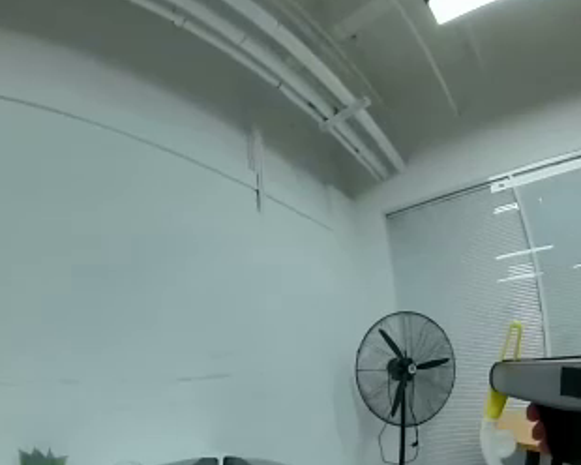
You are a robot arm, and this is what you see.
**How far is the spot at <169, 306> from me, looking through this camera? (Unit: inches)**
43.5 inches

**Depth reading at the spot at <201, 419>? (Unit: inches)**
39.5 inches

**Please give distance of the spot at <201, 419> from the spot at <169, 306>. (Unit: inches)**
20.9 inches

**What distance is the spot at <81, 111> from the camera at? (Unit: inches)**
44.0 inches

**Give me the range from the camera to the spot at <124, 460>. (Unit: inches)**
26.8 inches

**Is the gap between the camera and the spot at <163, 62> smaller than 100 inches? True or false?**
true

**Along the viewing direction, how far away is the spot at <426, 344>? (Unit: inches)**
79.5 inches

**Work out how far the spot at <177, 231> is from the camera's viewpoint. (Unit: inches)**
50.8 inches

